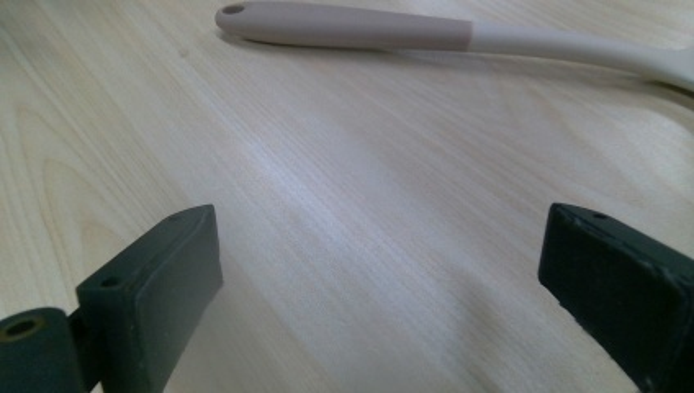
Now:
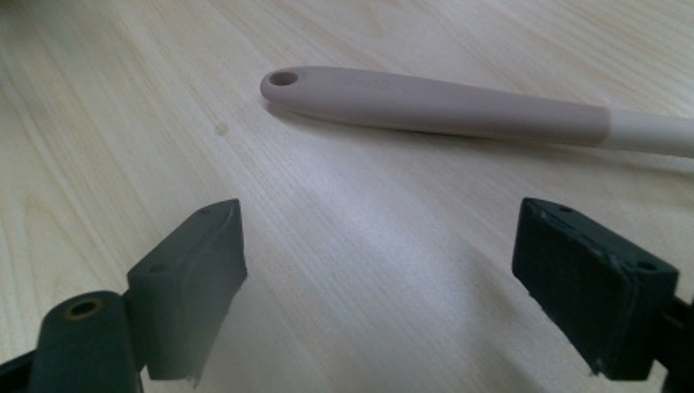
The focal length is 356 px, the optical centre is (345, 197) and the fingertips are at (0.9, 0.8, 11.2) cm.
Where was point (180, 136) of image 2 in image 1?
[150, 59]
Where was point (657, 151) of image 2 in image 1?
[509, 53]
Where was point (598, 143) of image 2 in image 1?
[463, 48]
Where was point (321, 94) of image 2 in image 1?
[262, 19]
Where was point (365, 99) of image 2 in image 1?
[295, 21]
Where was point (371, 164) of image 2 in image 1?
[302, 74]
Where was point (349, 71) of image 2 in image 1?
[284, 3]
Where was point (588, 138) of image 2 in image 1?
[455, 44]
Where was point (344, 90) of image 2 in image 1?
[279, 16]
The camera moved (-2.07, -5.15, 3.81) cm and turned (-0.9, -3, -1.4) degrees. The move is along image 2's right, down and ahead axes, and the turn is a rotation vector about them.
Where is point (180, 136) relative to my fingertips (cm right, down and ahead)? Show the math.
Match in image 1: (150, 59)
Lens distortion: small
Corrected for the turn = (150, 59) rotated by (0.9, 3, 1.4) degrees = (176, 52)
Shift in y = 52 − 136 = -84 px
Pixels from centre = 52 − 197 = -145 px
Depth = (focal length × move down − pixels from centre × move ahead) ÷ shift = (356 × (-5.15) − (-145) × 3.81) ÷ (-84) = (-1833.4 − (-552.45)) ÷ (-84) = -1280.95 ÷ (-84) = 15.2 cm
Right of the camera = (x − centre x) × depth ÷ focal length = (180 − 345) × 15.2 ÷ 356 = -7.0 cm
Down from the camera = (y − centre y) × depth ÷ focal length = (136 − 197) × 15.2 ÷ 356 = -2.6 cm
Offset = (right, down, depth) − fingertips = (-7.0, -2.6, 15.2) − (0.9, 0.8, 11.2) = (-7.9, -3.4, 4.0) cm
Between the fingers? no
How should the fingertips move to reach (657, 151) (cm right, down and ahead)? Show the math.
Match in image 1: (509, 53)
Lens distortion: small
Corrected for the turn = (509, 53) rotated by (0.9, 3, 1.4) degrees = (537, 47)
Shift in x = 537 − 657 = -120 px
Pixels from centre = 537 − 345 = 192 px
Depth = (focal length × move right − pixels from centre × move ahead) ÷ shift = (356 × (-2.07) − 192 × 3.81) ÷ (-120) = (-736.92 − 731.52) ÷ (-120) = -1468.44 ÷ (-120) = 12.2 cm
Right of the camera = (x − centre x) × depth ÷ focal length = (657 − 345) × 12.2 ÷ 356 = 10.7 cm
Down from the camera = (y − centre y) × depth ÷ focal length = (151 − 197) × 12.2 ÷ 356 = -1.6 cm
Offset = (right, down, depth) − fingertips = (10.7, -1.6, 12.2) − (0.9, 0.8, 11.2) = (9.8, -2.4, 1.0) cm
Between the fingers? no
